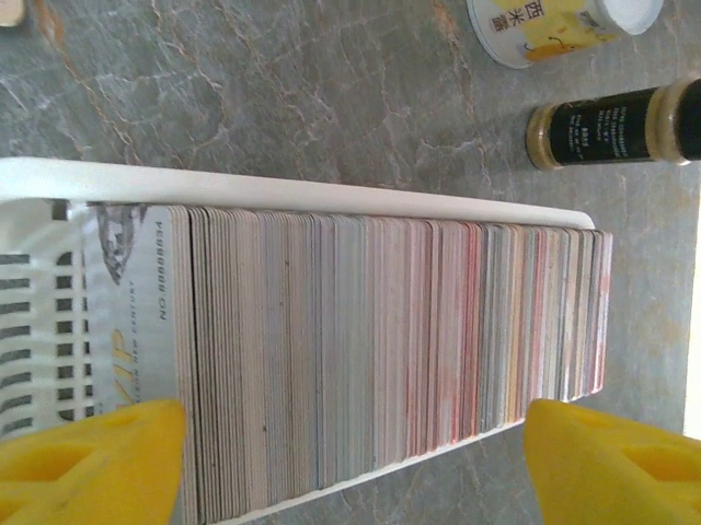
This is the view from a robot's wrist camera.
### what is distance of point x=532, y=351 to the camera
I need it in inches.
7.2 in.

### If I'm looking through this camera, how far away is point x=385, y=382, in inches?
I'd say 5.5 in.

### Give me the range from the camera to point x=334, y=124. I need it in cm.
Its depth is about 18.3 cm.

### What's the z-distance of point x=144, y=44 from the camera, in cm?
It's 14.1 cm away.

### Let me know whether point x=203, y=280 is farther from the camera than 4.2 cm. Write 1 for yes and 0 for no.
1

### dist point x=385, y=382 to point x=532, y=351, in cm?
About 8.0 cm, straight-line.

